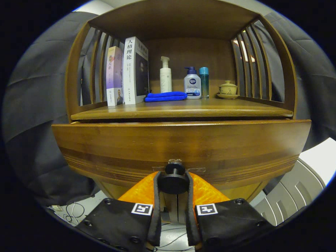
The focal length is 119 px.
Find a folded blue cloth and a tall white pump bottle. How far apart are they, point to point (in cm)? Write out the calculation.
Folded blue cloth: pixel (166, 95), depth ≈ 36.7 cm
Tall white pump bottle: pixel (165, 76), depth ≈ 39.5 cm
Difference in the image plane ≈ 9.4 cm
Depth difference = 39.5 - 36.7 = 2.8 cm
Total distance = sqrt(difference in the image plane^2 + depth difference^2) = sqrt(9.4^2 + 2.8^2) = 9.8 cm
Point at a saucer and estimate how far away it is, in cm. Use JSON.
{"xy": [227, 96], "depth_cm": 40.1}
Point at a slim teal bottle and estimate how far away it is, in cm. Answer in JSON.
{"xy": [204, 81], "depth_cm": 40.7}
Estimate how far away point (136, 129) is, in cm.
13.9
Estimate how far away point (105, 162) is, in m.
0.164
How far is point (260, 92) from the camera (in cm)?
30.1
